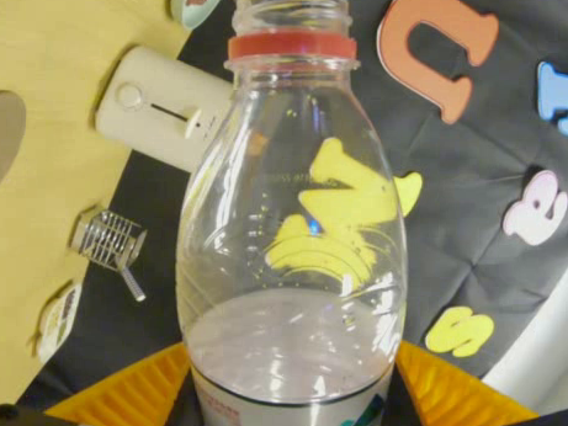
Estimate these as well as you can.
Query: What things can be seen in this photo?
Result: A clear plastic bottle, several colourful letter shapes, a cream toaster-like object, a small metal cage-like item with a handle, and orange gripper fingers are in view.
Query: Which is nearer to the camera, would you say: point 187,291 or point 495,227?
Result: Point 187,291.
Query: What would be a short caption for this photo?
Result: Gripper at a clear bottle above scattered toy letters
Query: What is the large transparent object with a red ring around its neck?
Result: A plastic bottle
